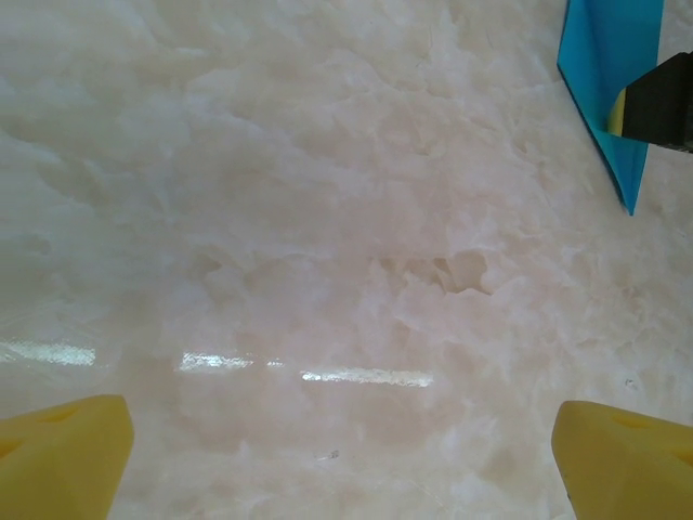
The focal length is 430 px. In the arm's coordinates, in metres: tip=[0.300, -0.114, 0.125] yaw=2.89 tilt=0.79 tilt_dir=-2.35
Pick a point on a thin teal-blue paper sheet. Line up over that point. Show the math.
Thin teal-blue paper sheet: pixel (610, 42)
Going straight down, the gripper lands at: (228, 385)
Gap right in the picture ≈ 0.285 m
Gap up in the picture ≈ 0.262 m
Picture right, in the arm's axes = (cos(yaw), sin(yaw)) = (cos(2.89), sin(2.89)) = (-0.969, 0.249)
Picture up, in the arm's axes = (-sin(yaw), cos(yaw)) = (-0.249, -0.969)
Move = gap right · picture right + gap up · picture up = 0.285 · (-0.969, 0.249) + 0.262 · (-0.249, -0.969) = (-0.341, -0.183) m
Target = tip + move = (0.300, -0.114) + (-0.341, -0.183) = (-0.041, -0.297) m
Length of the move = √((-0.341)² + (-0.183)²) = 0.387 m
Already lined up (within 0.02 m)? 0.387 ≥ 0.02, so no
